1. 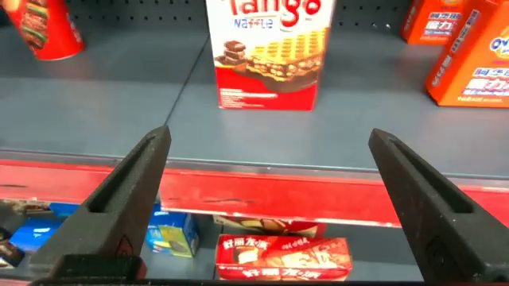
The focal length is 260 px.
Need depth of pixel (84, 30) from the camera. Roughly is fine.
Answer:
432 millimetres
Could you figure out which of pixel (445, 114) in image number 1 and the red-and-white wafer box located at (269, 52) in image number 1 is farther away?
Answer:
Pixel (445, 114) in image number 1
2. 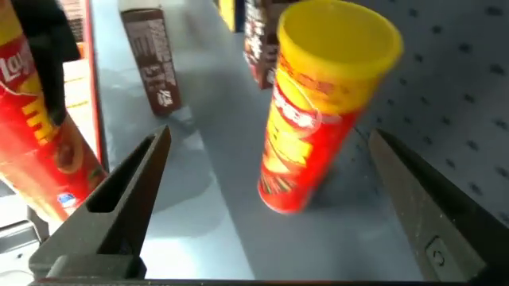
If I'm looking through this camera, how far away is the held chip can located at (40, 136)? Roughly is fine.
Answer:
179 millimetres
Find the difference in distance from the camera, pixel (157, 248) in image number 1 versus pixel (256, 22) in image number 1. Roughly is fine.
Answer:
313 millimetres
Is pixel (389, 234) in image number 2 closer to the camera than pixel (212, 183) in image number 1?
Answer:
No
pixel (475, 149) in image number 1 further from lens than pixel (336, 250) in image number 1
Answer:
No
